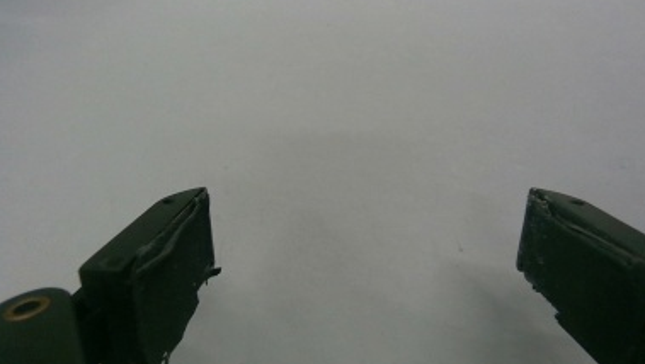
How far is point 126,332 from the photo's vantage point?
6.3 cm

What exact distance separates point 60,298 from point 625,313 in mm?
97

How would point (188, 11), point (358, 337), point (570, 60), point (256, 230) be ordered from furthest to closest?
point (188, 11) → point (570, 60) → point (256, 230) → point (358, 337)

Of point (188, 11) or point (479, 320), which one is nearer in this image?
point (479, 320)

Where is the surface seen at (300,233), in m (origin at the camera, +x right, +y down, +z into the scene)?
(-0.008, 0.019, 0.137)

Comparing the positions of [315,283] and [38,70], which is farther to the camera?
[38,70]

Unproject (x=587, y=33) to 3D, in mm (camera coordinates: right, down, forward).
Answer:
(145, -82, 197)

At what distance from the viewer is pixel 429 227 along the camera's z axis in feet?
0.448

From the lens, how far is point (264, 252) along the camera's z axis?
5.25 inches

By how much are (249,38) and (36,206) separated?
12.8 centimetres

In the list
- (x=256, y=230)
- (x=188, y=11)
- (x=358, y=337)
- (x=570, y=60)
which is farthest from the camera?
(x=188, y=11)

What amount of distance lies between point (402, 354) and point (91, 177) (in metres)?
0.139

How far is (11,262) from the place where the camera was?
13.5 cm

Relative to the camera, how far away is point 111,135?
16.8 centimetres

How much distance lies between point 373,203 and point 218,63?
11.3 cm

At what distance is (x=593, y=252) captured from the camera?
70 mm

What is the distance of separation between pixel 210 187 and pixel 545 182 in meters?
0.135

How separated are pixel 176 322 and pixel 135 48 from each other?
0.179 m

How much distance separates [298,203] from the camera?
144 mm

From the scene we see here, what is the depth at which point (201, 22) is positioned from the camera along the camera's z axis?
215mm

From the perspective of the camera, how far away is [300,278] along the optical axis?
0.419 feet

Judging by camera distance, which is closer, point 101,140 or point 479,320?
point 479,320

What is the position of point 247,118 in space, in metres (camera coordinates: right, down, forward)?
(-0.034, -0.029, 0.171)
